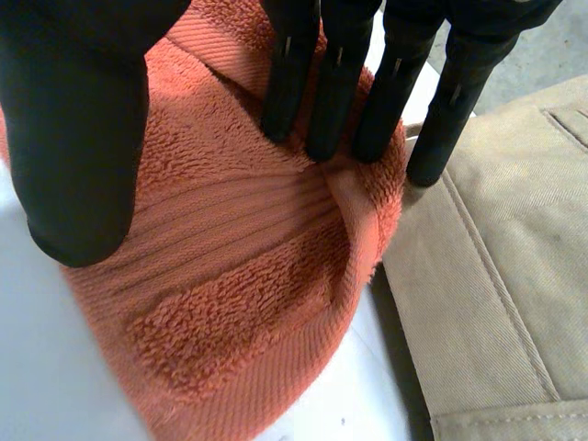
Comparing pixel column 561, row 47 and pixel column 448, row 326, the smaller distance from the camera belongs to pixel column 448, row 326.
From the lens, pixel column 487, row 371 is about 113 mm away.
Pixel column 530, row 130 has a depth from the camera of 159 mm.
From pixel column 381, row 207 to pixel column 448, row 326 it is 47 mm.
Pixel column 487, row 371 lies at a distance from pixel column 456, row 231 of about 48 mm.
